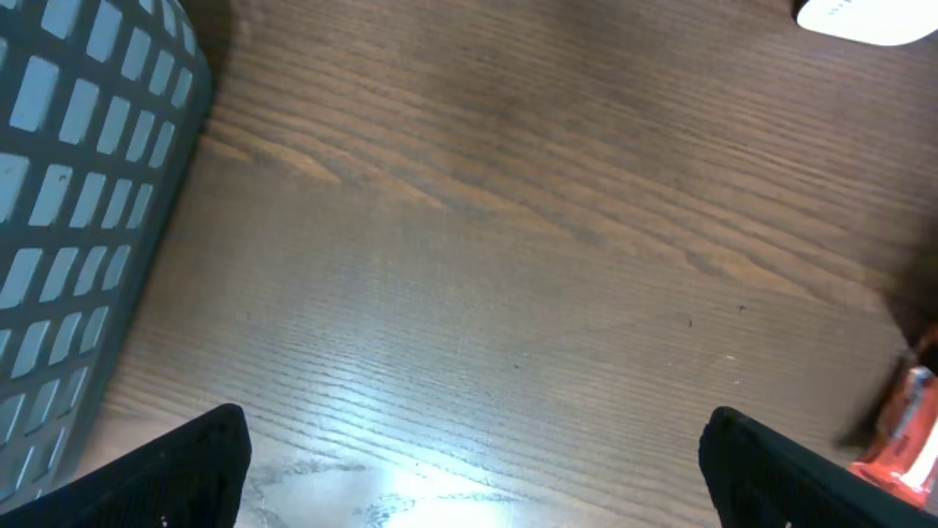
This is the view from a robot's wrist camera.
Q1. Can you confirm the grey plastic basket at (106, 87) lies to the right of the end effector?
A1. No

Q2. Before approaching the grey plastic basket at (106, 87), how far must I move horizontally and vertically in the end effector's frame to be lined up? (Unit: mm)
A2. You'd move 158 millimetres left and 52 millimetres up.

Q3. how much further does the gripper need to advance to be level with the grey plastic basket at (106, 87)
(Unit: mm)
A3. 146 millimetres along the approach axis.

